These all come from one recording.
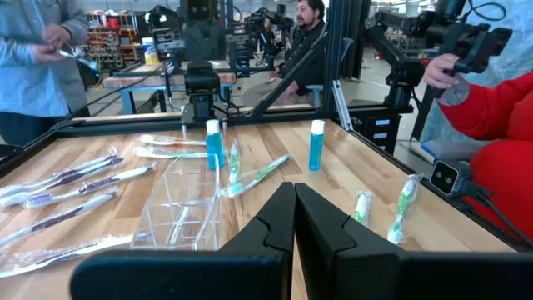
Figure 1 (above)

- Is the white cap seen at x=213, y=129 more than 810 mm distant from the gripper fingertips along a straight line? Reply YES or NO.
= NO
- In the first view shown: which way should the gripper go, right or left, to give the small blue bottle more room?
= left
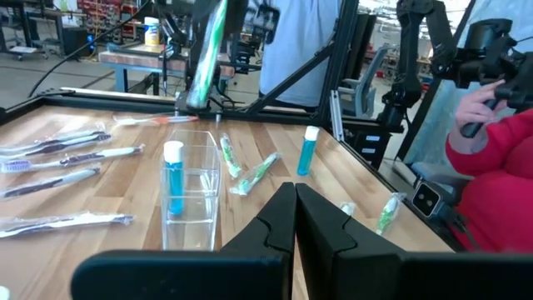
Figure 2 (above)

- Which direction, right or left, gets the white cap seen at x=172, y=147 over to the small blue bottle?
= right
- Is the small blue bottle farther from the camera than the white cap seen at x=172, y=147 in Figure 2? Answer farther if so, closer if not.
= farther
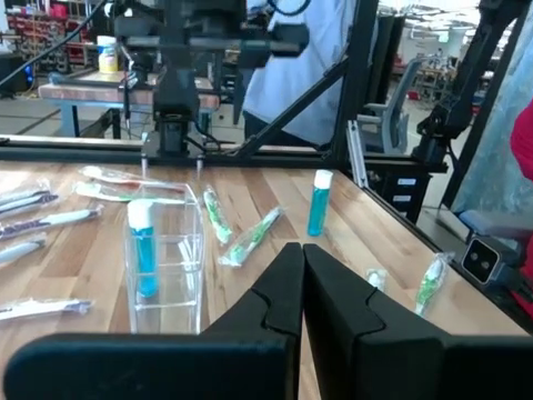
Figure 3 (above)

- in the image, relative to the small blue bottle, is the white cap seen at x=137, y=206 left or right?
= left
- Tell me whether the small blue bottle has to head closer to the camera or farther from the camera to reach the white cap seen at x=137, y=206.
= closer
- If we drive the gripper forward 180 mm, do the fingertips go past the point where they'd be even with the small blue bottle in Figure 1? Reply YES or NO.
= NO
